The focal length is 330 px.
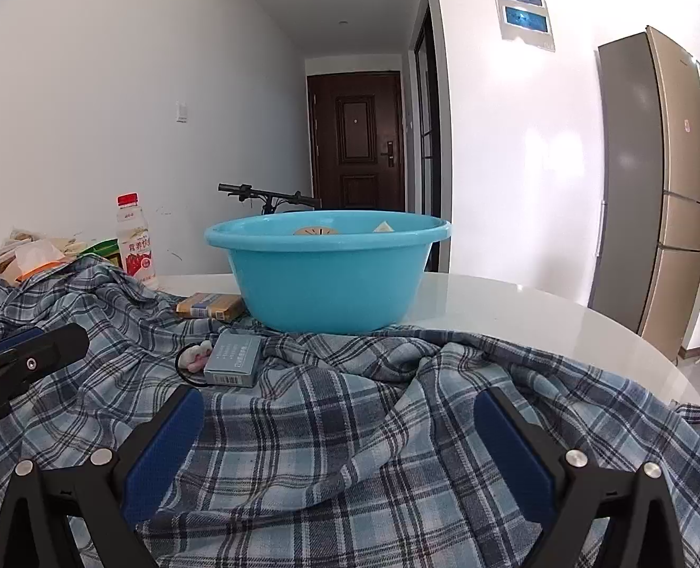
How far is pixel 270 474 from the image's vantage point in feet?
0.63

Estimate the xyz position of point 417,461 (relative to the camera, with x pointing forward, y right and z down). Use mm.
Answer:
(201, 49, 125)

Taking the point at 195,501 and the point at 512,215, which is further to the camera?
the point at 512,215

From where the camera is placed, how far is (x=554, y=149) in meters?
1.34

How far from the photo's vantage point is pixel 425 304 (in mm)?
453

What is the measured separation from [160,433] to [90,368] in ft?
1.04

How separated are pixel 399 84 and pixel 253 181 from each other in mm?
2670

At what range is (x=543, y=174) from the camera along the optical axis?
4.616ft

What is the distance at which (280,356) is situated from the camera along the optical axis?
31.8cm

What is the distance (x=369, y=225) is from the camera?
0.52m

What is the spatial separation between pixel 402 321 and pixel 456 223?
130.4 cm

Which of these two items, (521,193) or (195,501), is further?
(521,193)

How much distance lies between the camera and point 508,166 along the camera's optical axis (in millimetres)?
1422

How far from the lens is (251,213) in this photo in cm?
221.5

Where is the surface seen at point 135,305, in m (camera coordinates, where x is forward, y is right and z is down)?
(0.420, -0.329, 0.031)

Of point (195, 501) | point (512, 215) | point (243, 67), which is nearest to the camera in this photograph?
point (195, 501)

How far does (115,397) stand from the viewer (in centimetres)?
24.9

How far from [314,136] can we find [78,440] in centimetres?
434.0

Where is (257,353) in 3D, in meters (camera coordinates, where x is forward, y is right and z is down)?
(0.315, -0.094, 0.070)

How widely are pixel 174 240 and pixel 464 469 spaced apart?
1.46 m

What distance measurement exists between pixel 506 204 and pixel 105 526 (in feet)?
5.75

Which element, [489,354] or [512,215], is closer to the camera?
[489,354]

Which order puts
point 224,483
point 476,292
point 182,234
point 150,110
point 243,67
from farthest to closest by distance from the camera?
point 243,67 > point 182,234 > point 150,110 > point 476,292 > point 224,483
